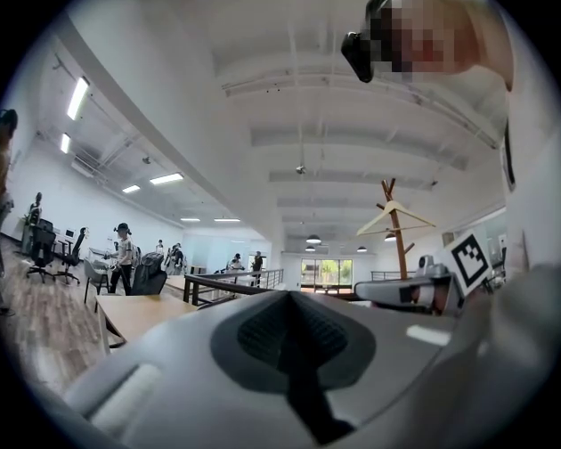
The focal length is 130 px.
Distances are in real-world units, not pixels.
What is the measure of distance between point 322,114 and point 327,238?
574.0 centimetres

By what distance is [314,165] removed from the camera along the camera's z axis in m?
3.393

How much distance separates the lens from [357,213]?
546.1 cm

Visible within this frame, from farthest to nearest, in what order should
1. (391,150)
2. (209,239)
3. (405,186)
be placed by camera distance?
1. (209,239)
2. (405,186)
3. (391,150)

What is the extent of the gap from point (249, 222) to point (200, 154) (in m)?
1.907

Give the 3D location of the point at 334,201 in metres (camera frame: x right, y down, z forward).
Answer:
(2.096, -0.890, 4.975)

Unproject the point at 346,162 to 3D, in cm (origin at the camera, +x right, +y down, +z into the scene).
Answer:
(175.0, -165.3, 315.8)

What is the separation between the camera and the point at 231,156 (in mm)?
2004

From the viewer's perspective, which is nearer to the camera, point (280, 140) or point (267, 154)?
point (280, 140)

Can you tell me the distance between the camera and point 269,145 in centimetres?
254.7

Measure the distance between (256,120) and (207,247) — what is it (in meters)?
5.594

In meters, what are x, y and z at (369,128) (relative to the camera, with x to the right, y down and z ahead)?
(1.751, -1.907, 2.012)

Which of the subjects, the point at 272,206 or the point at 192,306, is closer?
the point at 192,306

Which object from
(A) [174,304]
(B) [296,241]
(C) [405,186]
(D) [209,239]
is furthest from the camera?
(B) [296,241]

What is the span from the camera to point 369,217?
18.709 ft

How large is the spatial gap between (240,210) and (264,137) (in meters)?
1.607

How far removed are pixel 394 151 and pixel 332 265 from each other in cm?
572.0

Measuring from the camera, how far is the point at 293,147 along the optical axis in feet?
9.326

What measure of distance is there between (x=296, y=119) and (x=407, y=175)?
3.821 m

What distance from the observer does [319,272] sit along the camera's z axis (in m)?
6.493

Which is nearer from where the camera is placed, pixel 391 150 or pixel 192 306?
pixel 192 306

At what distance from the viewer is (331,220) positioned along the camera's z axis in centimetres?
621.9

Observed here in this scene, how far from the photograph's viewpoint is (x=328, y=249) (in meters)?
6.694
